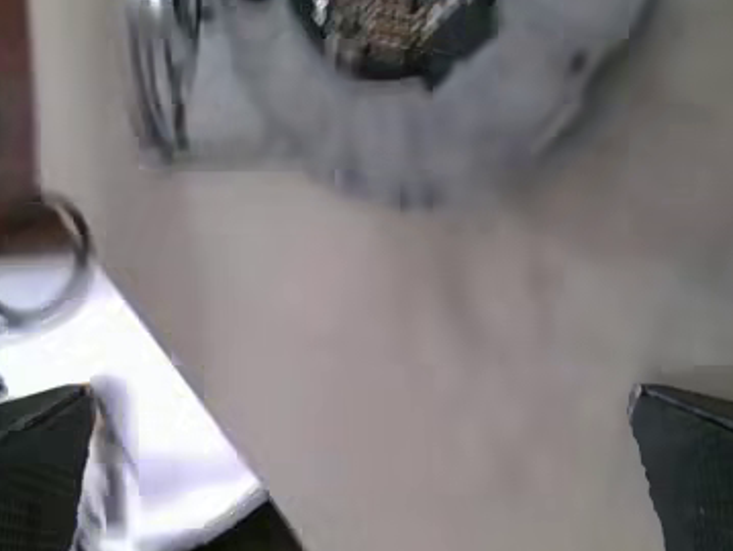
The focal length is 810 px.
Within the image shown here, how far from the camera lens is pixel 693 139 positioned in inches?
3.74

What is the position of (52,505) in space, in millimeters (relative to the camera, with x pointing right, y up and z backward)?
(-33, -24, -81)

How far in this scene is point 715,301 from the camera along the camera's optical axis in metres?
0.096

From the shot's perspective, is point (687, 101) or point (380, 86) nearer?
point (687, 101)

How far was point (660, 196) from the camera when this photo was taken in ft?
0.325

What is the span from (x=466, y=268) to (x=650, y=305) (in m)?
0.033

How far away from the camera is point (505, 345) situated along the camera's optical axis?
125 mm

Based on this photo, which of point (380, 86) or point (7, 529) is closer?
point (7, 529)

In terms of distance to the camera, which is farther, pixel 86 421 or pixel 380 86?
pixel 380 86

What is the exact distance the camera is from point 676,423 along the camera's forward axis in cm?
8.9

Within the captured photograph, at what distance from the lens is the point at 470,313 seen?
0.131 m

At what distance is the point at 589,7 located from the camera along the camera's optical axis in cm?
10.0

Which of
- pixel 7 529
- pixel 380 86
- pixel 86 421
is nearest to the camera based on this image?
pixel 7 529

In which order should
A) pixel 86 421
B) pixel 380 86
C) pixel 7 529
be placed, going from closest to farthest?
pixel 7 529
pixel 86 421
pixel 380 86

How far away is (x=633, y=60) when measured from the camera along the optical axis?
9.8cm

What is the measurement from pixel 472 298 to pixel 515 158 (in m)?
0.025

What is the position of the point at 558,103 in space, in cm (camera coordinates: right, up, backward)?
(2.4, 2.2, -10.7)

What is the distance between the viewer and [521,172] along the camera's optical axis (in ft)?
0.375

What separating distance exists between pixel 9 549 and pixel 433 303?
85 millimetres

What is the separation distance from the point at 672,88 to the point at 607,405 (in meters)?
0.040

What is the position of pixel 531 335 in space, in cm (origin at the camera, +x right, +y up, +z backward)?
(2.4, -0.9, -12.0)

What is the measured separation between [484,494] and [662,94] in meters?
0.069

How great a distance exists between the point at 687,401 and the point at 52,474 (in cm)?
6.8
